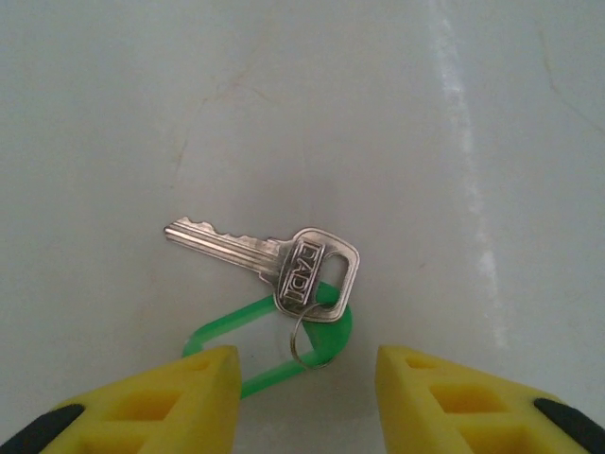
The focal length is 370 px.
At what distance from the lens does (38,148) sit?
0.324ft

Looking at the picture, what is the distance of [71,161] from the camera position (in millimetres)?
99

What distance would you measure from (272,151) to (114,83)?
4.6 cm

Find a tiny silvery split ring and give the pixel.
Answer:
[304, 339]

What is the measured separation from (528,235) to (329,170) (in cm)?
6.1

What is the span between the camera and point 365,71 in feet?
0.336

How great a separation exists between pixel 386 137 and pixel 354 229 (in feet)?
0.088

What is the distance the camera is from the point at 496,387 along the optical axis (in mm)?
68

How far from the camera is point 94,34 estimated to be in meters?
0.099

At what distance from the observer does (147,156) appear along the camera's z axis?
3.95 inches

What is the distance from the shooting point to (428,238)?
0.345ft

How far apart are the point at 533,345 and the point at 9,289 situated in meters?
0.149

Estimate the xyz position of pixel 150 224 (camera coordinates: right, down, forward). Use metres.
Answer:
(-0.042, 0.000, 0.101)

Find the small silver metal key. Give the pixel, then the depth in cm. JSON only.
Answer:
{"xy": [260, 255], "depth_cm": 10.3}

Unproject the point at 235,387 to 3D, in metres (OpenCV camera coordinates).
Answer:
(-0.016, 0.039, 0.090)

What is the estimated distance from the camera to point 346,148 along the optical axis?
0.103m
